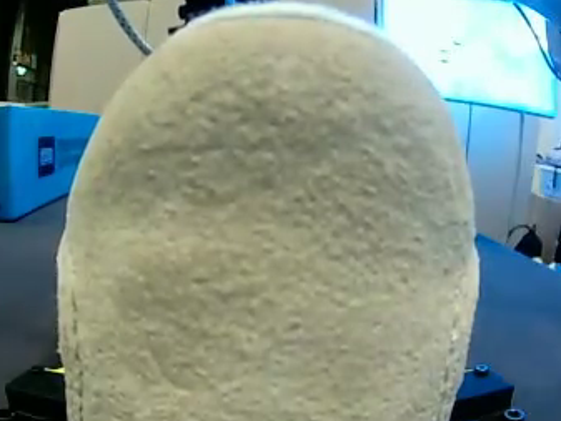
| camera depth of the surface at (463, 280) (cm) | 5.2 |
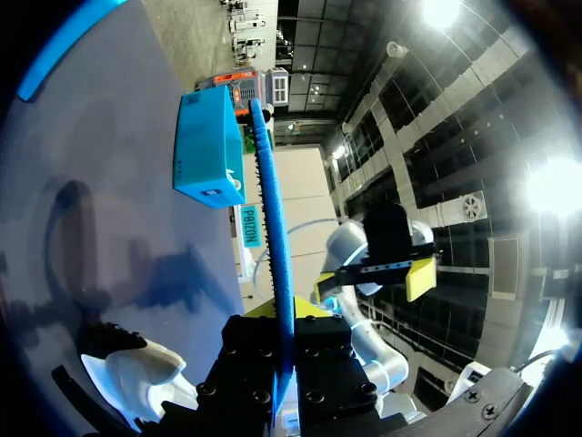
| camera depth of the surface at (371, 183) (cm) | 609.0 |
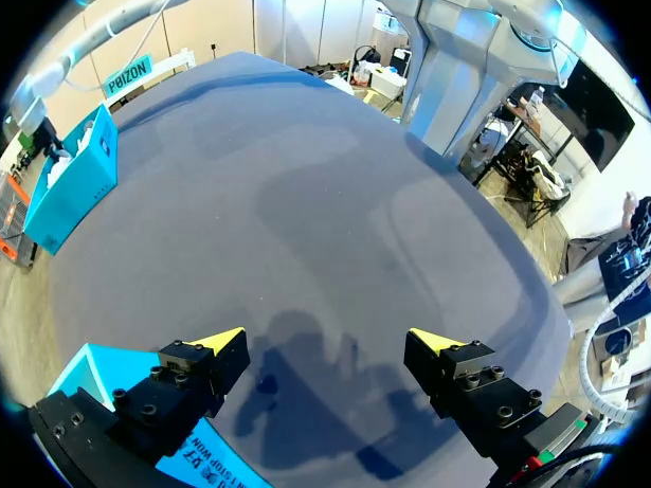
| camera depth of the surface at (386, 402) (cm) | 22.4 |
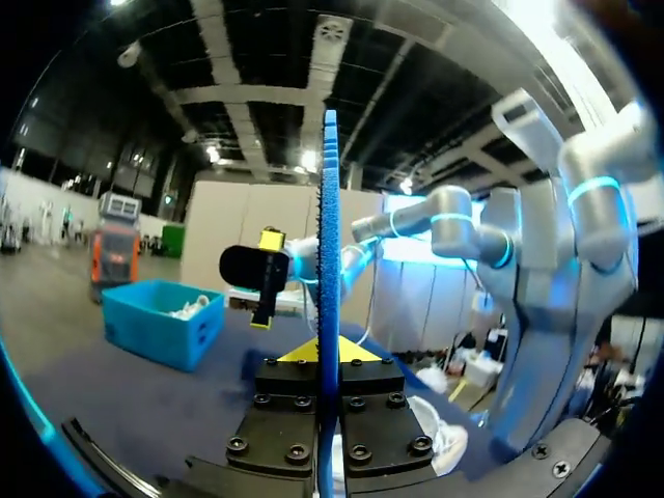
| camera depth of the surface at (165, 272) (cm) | 419.1 |
